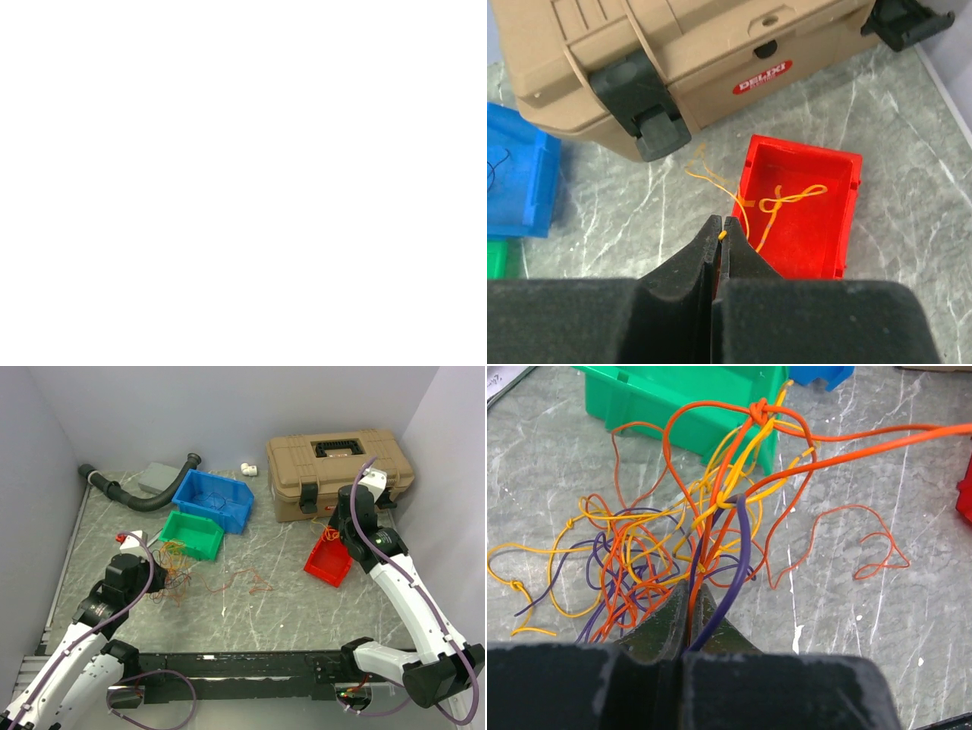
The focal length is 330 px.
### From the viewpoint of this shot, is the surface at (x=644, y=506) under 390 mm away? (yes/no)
yes

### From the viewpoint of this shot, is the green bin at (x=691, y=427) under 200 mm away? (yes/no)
no

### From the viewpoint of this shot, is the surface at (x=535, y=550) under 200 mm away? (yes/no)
no

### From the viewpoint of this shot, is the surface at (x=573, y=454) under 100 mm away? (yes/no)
no

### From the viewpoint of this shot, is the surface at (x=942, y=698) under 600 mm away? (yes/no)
yes

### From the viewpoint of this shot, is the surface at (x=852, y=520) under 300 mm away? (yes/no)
no

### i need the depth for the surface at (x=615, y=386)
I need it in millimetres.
Around 217 mm.

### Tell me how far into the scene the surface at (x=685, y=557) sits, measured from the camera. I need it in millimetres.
Around 291 mm.

